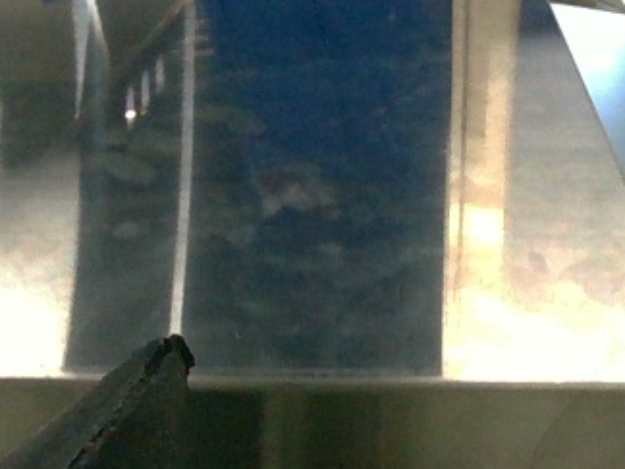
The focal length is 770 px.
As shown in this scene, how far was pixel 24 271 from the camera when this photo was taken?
264mm

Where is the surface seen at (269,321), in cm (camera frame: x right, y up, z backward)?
(-1.2, -2.5, -23.4)

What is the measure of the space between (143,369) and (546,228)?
0.193 m

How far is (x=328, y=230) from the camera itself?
273 millimetres

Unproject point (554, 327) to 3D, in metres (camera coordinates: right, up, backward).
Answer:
(0.070, -0.027, -0.220)

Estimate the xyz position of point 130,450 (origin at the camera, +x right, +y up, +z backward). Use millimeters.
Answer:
(-20, -24, -92)

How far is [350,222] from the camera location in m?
0.276

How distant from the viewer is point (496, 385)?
204 mm

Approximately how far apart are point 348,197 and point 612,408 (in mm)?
127

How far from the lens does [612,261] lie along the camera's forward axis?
0.799 feet

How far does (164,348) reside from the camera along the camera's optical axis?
10.3cm

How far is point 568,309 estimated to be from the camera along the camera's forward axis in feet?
0.741

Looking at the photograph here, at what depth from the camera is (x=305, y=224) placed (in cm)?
27.7

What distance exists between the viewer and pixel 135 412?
0.301ft
